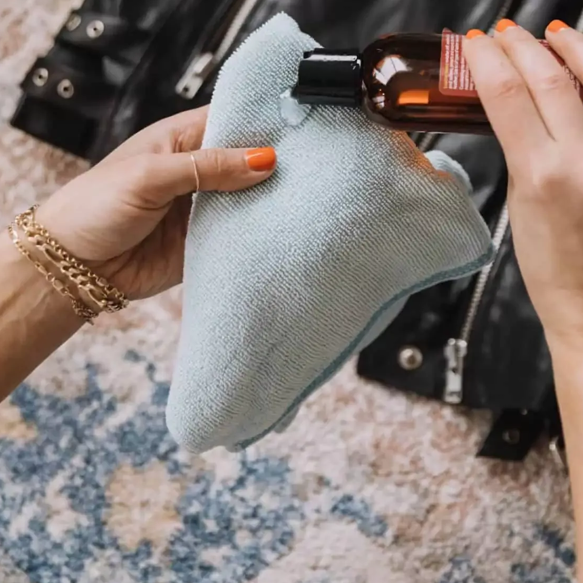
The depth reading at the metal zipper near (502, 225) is 75.6 cm.
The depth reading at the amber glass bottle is 56.6 cm.
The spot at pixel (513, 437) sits 76.5 cm from the camera.
